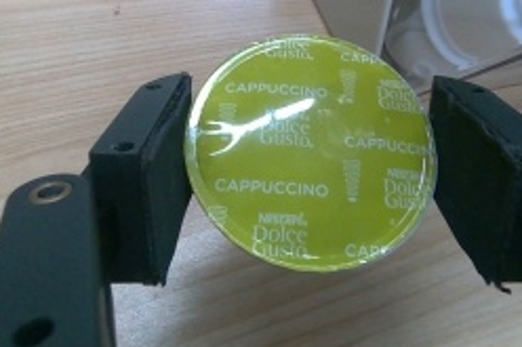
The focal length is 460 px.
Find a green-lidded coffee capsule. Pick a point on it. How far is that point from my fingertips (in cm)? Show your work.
Where the fingertips would meet: pixel (323, 144), depth ~ 11.2 cm
Green-lidded coffee capsule: pixel (310, 160), depth ~ 8.5 cm
Ahead = object depth - fingertip depth = 8.5 - 11.2 = -2.7 cm
Right of the fingertips ~ -0.5 cm
Down from the fingertips ~ 0.2 cm
Total distance = sqrt(ahead**2 + right**2 + down**2) = sqrt((-2.7)**2 + (-0.5)**2 + 0.2**2) = 2.8 cm
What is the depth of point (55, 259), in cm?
5.7
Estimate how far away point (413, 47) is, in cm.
16.2
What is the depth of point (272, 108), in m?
0.088
